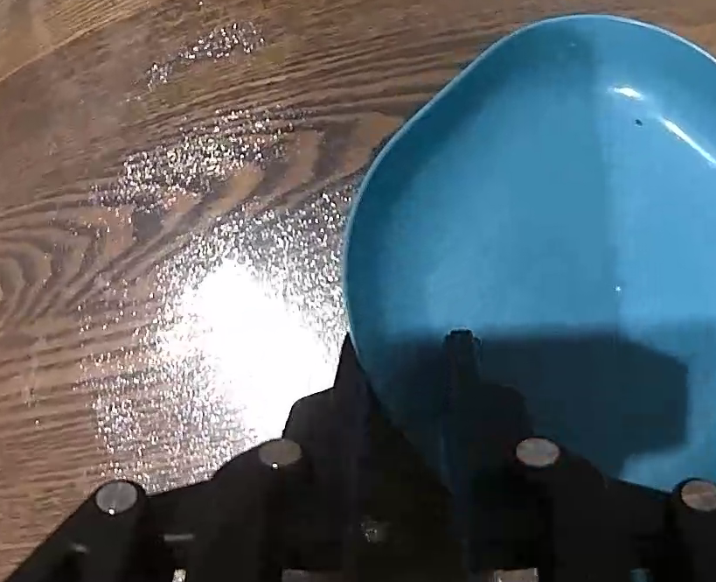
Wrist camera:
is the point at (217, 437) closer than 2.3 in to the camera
Nope
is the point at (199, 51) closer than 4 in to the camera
Nope
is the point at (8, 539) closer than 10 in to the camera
Yep
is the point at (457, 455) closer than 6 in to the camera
Yep
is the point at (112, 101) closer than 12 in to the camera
Yep
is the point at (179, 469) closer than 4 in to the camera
Nope
